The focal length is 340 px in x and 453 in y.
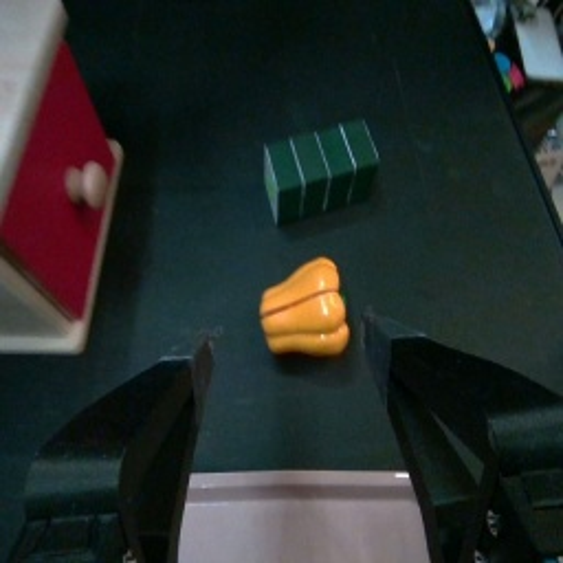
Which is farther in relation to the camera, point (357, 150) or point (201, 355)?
point (357, 150)

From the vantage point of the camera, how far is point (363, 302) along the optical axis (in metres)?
0.27

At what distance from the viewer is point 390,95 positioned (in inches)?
13.86

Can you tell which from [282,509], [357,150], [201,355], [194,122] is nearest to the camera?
[201,355]

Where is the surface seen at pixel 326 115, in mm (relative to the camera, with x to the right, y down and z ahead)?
(51, -126, 341)

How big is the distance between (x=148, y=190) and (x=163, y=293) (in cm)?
8.1

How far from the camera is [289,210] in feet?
0.93

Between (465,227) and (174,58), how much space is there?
31.9cm

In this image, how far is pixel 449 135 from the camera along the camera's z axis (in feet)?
1.10

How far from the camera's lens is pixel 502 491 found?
0.07 meters

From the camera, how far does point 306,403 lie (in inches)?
9.60

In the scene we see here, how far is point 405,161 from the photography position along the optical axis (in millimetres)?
322

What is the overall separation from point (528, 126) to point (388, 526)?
1.987 feet

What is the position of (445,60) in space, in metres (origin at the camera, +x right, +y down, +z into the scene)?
(0.187, -0.185, 0.373)

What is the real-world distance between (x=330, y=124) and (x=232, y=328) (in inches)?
7.26

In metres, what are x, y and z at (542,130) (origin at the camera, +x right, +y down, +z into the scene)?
(0.466, -0.201, 0.593)

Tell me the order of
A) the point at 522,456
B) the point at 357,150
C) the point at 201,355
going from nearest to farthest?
the point at 522,456, the point at 201,355, the point at 357,150

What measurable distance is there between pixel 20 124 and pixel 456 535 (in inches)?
9.55

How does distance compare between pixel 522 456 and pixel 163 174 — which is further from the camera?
pixel 163 174

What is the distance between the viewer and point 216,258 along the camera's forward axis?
28.3 cm

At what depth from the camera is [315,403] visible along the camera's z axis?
0.24 meters

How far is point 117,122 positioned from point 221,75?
0.11 m

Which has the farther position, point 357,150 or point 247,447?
point 357,150
